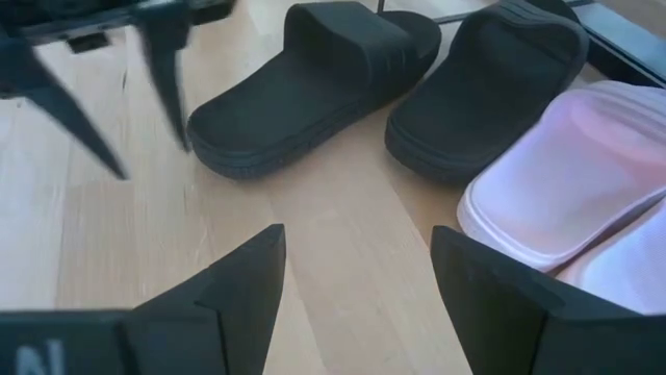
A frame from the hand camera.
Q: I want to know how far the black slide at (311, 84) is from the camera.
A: That's 30.5 cm.
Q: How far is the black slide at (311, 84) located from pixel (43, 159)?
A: Approximately 24.2 cm.
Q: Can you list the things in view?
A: There are dark gripper jaws, slip-on sandals, a blurry dark pronged object and a wooden floor.
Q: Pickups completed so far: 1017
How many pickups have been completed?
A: 1017 pickups
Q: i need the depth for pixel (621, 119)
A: Depth: 26.3 cm.
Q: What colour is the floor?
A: Light wood brown
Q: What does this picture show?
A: A gripper's dark jaws are above a light wooden floor where black and pale pink slip-on sandals are lying.
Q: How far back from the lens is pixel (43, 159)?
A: Close to 28.6 cm.
